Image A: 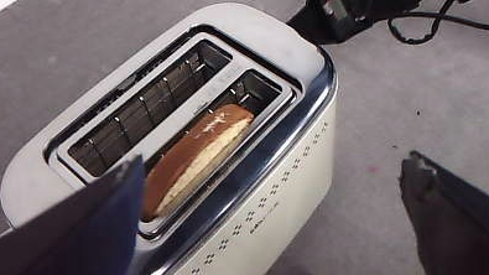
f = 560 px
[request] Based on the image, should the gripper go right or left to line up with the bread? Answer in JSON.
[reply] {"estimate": "left"}
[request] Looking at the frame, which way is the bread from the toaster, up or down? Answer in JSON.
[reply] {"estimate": "up"}
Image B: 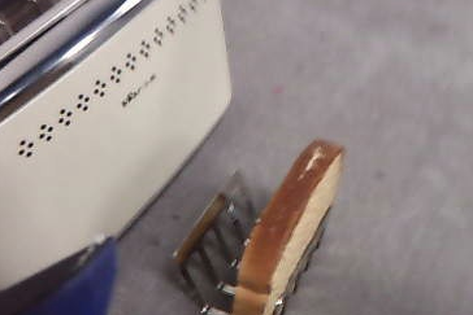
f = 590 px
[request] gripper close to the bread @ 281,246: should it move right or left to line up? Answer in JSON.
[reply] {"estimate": "left"}
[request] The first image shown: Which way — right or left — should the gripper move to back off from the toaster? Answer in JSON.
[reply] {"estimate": "right"}
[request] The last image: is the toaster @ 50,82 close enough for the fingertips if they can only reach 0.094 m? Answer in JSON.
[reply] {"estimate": false}
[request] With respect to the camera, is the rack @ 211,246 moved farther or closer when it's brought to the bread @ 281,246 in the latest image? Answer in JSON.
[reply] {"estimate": "closer"}
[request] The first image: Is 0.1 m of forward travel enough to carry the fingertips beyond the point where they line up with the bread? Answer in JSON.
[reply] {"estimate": false}
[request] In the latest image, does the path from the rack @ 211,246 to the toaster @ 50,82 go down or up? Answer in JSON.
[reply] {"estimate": "up"}
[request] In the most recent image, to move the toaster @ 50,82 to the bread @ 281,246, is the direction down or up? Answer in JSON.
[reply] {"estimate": "down"}
